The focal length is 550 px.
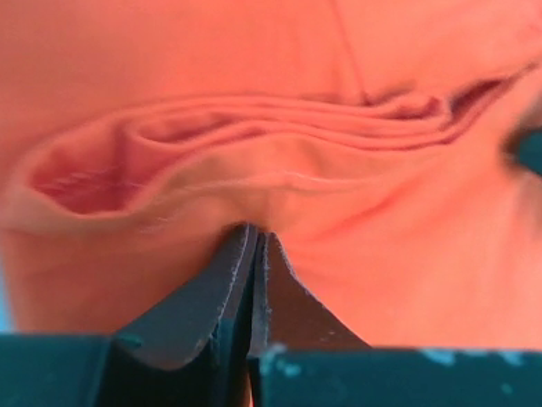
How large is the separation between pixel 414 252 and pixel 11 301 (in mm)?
128

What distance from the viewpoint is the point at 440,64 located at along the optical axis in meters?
0.17

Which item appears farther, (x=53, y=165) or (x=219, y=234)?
(x=219, y=234)

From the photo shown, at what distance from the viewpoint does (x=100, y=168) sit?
0.398 ft

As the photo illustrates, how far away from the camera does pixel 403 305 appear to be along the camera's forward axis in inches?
7.82

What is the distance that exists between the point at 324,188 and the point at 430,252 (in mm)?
64

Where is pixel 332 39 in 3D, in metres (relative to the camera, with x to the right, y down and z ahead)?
(0.017, -0.045, 0.146)

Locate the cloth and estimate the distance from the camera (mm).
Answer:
(249, 8), 131 mm

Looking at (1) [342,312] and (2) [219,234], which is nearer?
(2) [219,234]

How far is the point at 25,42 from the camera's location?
0.10 metres

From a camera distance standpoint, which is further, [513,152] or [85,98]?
[513,152]

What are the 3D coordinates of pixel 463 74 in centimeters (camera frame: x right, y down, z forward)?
(6.4, -4.3, 17.8)

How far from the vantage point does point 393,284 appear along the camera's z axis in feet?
0.63

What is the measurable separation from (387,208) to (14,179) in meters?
0.11

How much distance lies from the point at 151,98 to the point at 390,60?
7.5 centimetres

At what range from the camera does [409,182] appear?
17.6 centimetres

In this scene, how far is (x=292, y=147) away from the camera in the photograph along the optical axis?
0.468 ft

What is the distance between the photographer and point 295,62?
14.3cm
